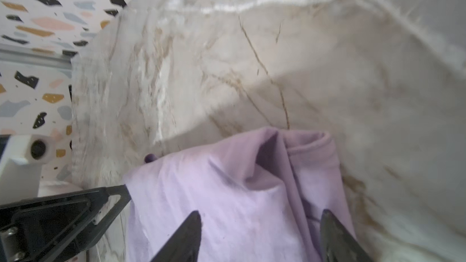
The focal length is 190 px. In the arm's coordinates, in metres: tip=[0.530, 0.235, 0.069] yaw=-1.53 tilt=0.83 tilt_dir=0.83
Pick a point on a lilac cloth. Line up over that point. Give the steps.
Lilac cloth: at (271, 244)
Spot straight below the gripper: (270, 213)
Gap right in the image ≈ -0.002 m
Gap up in the image ≈ -0.017 m
Image right, in the arm's axes = (cos(yaw), sin(yaw)) = (cos(-1.53), sin(-1.53)) = (0.041, -0.999)
Image up, in the arm's axes = (-sin(yaw), cos(yaw)) = (0.999, 0.041)
Move = gap right × image right + gap up × image up = -0.002 × (0.041, -0.999) + (-0.017) × (0.999, 0.041) = (-0.017, 0.001) m
New position = tip + move = (0.530, 0.235) + (-0.017, 0.001) = (0.513, 0.236) m
Length of the move = √((-0.017)² + 0.001²) = 0.017 m
Lined up already (within 0.02 m)? 0.017 < 0.02, so yes
